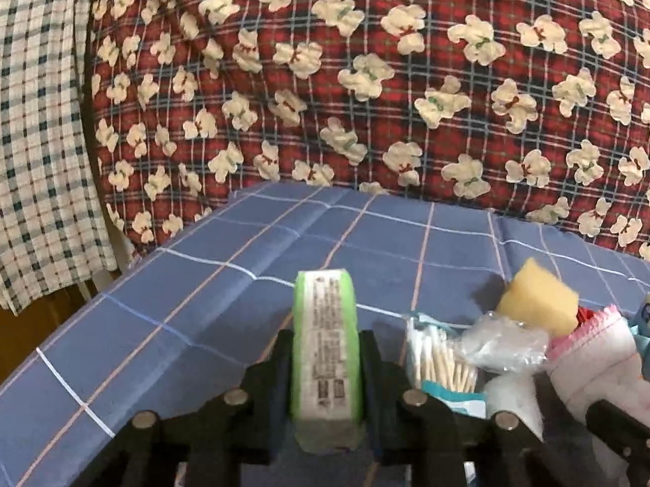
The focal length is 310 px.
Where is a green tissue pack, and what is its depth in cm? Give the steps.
Location: (327, 346)
Edge pixels: (291, 363), (360, 360)
Apparent size = √((360 − 291)² + (363 − 360)²) = 69 px
Actual size ≈ 2.3 cm
Depth = focal length × actual size ÷ apparent size = 310 × 2.3 ÷ 69 = 10.3 cm
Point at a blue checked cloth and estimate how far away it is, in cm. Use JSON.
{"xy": [214, 281], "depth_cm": 26.6}
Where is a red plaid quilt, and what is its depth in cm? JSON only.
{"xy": [384, 71], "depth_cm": 35.0}
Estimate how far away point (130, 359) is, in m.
0.181
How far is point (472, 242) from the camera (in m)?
0.340
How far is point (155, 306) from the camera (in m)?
0.231
